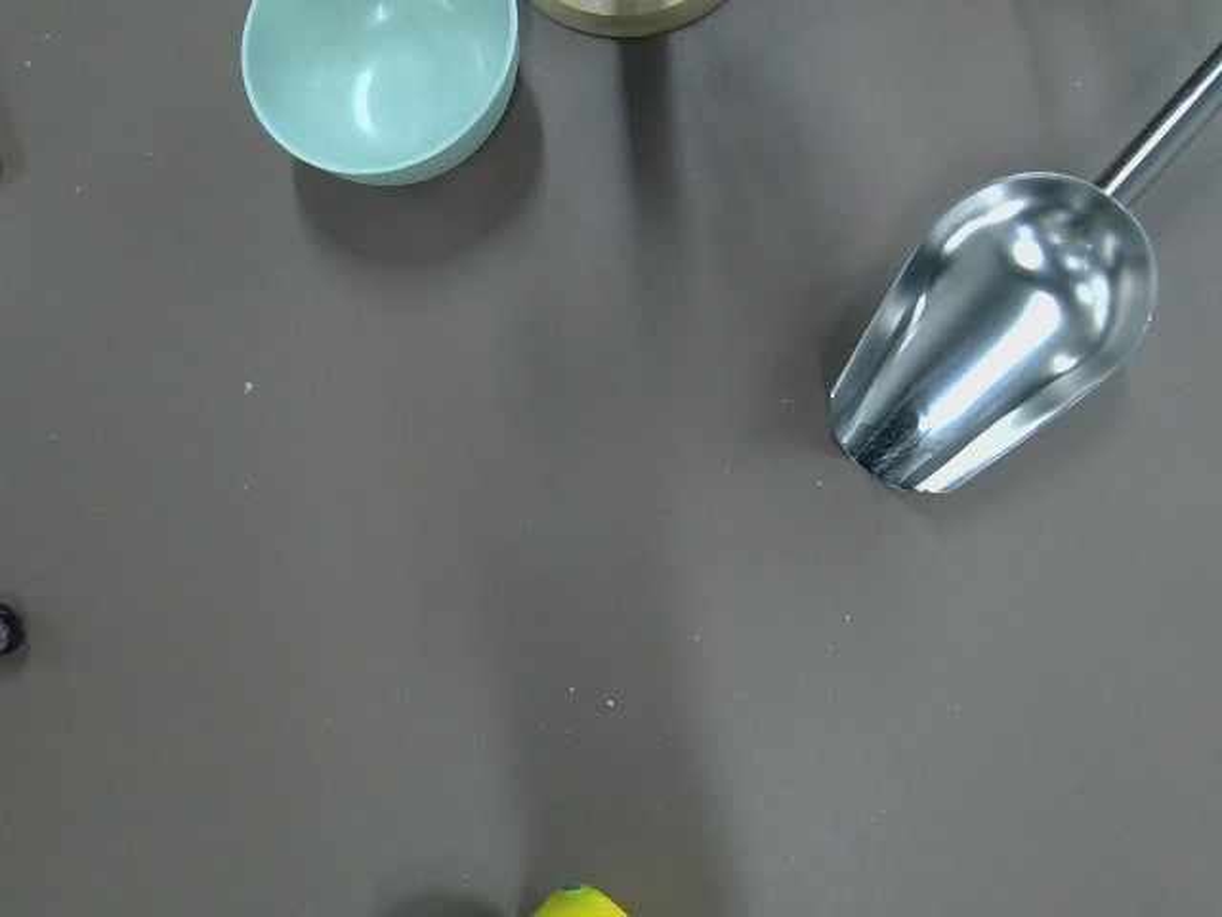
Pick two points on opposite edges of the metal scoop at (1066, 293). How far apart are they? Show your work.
Physical size: about 9.5 cm
Edge pixels: (984, 186), (1120, 363)
Apparent size = sqrt((1120 - 984)^2 + (363 - 186)^2) = 223 px
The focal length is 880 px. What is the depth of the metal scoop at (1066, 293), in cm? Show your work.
Distance = focal length * physical size / apparent size = 880 * 9.5 / 223 = 37.5 cm
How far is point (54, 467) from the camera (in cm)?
47.4
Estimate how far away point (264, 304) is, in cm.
46.6
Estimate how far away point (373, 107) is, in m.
0.458
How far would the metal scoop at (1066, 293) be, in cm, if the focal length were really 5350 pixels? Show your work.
Distance = focal length * physical size / apparent size = 5350 * 9.5 / 223 = 227.9 cm
